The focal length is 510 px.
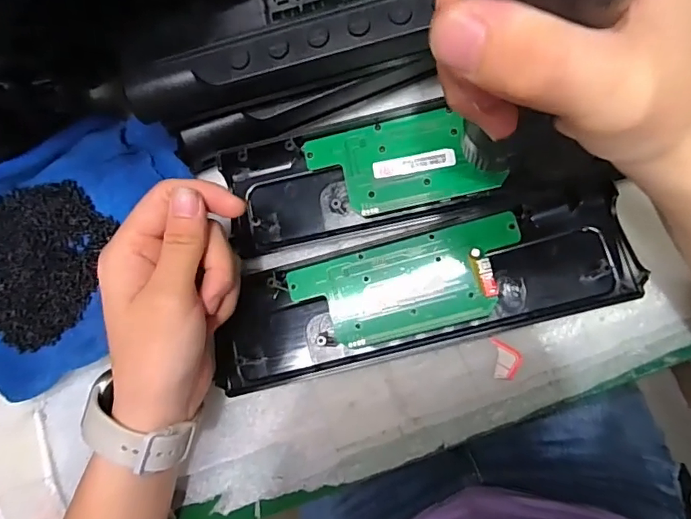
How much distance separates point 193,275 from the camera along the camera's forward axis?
24.5 cm

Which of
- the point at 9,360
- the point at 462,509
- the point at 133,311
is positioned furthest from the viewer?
the point at 462,509

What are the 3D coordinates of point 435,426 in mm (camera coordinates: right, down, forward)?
(53, 99, 301)

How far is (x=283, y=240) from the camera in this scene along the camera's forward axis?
0.323 metres

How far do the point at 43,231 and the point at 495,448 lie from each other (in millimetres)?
425

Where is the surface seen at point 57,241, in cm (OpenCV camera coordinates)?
(-19.5, -1.2, 34.1)

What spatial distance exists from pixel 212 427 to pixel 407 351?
0.431 feet

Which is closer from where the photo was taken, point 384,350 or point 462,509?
point 384,350

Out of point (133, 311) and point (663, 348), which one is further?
point (663, 348)

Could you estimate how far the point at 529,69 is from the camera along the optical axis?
119 millimetres

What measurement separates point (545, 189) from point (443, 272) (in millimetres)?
76

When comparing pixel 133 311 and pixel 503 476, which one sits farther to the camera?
pixel 503 476

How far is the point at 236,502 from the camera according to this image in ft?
1.032

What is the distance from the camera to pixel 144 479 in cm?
25.3

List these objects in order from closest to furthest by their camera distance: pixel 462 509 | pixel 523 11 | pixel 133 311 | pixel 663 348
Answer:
pixel 523 11, pixel 133 311, pixel 663 348, pixel 462 509

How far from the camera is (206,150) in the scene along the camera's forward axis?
0.316 metres

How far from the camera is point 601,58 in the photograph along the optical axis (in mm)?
121

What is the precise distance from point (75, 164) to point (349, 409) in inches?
9.67

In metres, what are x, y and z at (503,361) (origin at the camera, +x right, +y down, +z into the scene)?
(0.092, 0.059, 0.295)

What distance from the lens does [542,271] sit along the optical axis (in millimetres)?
289

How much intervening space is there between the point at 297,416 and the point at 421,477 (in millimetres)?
223

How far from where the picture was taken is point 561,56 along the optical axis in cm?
11.7

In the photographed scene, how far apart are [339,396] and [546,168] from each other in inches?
7.12
